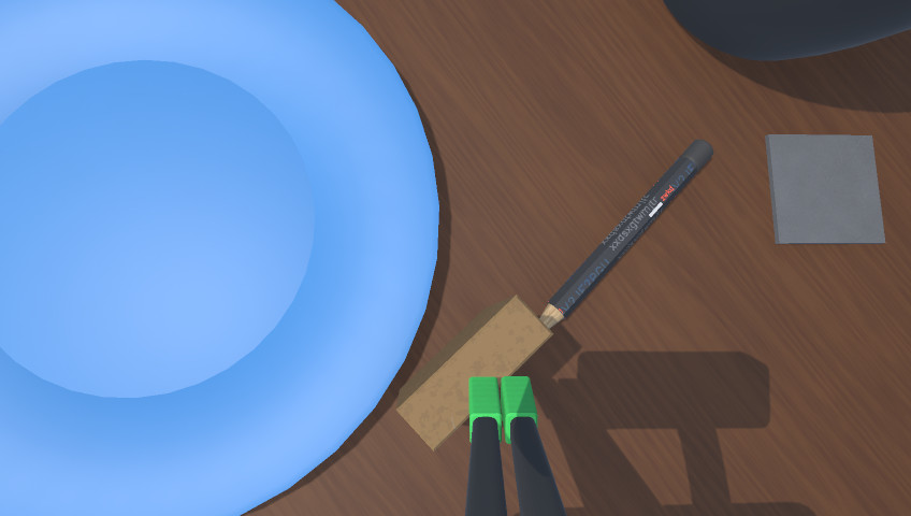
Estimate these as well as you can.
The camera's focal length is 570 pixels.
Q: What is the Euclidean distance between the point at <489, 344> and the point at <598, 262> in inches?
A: 3.8
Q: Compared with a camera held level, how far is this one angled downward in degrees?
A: 81
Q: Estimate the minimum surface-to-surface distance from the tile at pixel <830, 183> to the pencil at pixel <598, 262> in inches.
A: 1.2
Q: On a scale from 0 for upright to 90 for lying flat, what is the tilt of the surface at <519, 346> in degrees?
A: 90
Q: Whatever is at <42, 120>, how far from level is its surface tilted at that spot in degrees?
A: 0
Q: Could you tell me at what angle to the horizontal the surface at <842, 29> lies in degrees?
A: 80
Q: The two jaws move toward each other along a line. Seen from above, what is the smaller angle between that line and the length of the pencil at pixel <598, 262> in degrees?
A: 46
